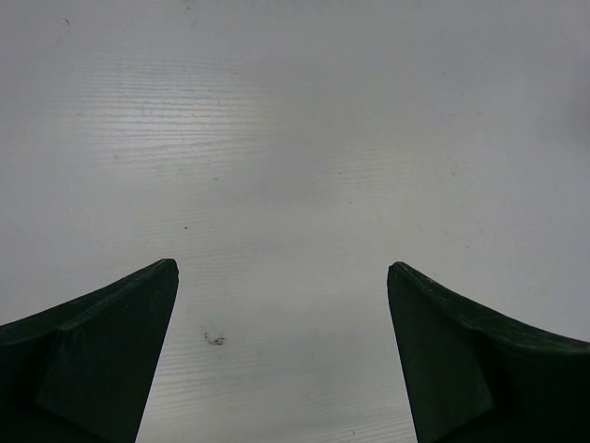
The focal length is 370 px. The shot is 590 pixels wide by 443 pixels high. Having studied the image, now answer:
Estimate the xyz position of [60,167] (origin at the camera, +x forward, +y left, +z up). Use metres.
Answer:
(0.270, 0.175, 0.041)

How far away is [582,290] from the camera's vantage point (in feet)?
1.16

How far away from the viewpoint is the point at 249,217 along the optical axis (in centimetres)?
29.5

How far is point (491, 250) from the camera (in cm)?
33.5

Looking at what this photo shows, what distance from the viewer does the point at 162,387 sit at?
11.17 inches

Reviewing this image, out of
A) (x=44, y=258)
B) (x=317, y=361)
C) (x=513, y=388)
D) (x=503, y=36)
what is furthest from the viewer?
(x=503, y=36)

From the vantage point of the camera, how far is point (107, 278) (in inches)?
10.86

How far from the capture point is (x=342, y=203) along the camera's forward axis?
309 mm

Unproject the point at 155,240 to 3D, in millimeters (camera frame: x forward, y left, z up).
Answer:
(282, 108, -15)

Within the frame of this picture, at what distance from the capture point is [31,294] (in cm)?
26.6

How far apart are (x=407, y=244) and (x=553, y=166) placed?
16.6cm

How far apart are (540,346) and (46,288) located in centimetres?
30.8

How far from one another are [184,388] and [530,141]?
0.38m

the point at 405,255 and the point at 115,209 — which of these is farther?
the point at 405,255

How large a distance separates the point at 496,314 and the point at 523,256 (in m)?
0.30

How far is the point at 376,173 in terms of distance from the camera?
0.31 meters

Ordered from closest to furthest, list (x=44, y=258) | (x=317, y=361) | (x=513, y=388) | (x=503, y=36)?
(x=513, y=388) → (x=44, y=258) → (x=317, y=361) → (x=503, y=36)

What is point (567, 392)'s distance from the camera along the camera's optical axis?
0.05 meters

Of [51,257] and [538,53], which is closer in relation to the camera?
[51,257]

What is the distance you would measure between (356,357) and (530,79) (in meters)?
0.30

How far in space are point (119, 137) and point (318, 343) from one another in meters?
0.23

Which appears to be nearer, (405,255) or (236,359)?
(236,359)

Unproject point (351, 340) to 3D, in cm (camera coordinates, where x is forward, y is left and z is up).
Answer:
(31.1, -4.8, -10.2)
